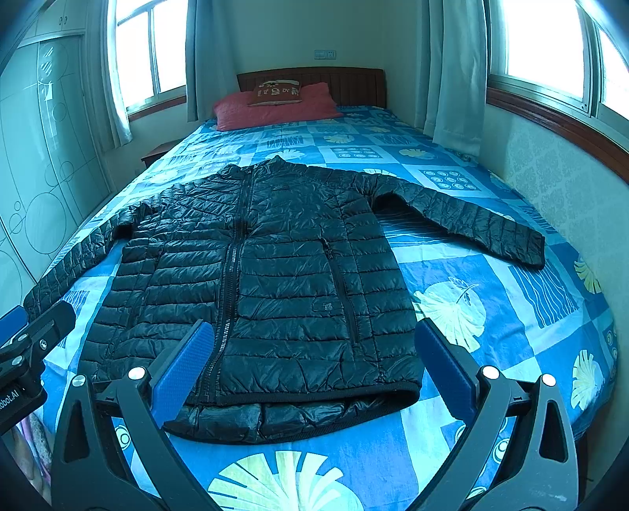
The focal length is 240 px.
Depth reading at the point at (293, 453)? 0.179 meters
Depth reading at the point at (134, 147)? 1.641 meters
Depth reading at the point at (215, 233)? 0.432 meters
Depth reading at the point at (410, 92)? 1.144 meters
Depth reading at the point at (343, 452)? 0.179 meters
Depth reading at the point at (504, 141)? 0.578 meters
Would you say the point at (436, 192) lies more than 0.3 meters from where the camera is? Yep
